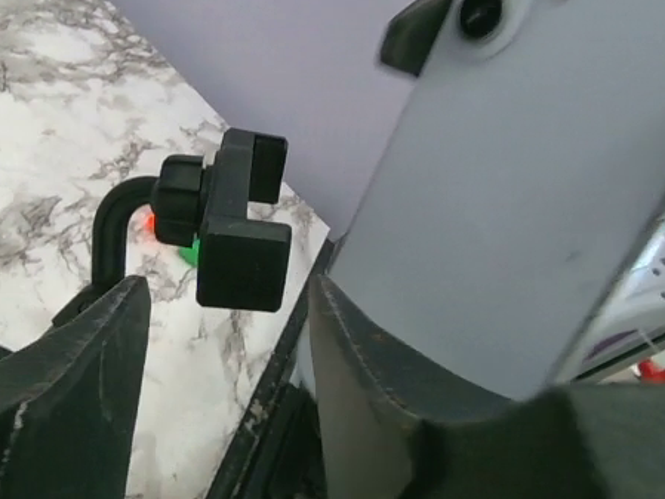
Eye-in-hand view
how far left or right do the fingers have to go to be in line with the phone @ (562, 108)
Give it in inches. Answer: Looks like 2.8 in right.
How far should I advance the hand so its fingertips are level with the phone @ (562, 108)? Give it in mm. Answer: 13 mm forward.
